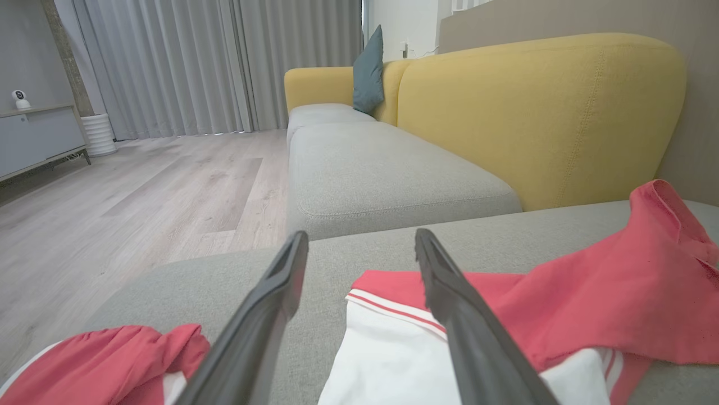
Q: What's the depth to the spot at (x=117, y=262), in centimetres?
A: 100.3
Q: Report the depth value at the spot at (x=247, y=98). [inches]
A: 130.6
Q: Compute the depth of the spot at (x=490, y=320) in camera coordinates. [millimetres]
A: 66
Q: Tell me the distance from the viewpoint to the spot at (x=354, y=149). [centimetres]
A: 90.5
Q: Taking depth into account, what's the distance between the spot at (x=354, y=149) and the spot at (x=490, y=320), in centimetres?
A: 87.4
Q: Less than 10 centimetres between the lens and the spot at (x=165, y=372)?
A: No.
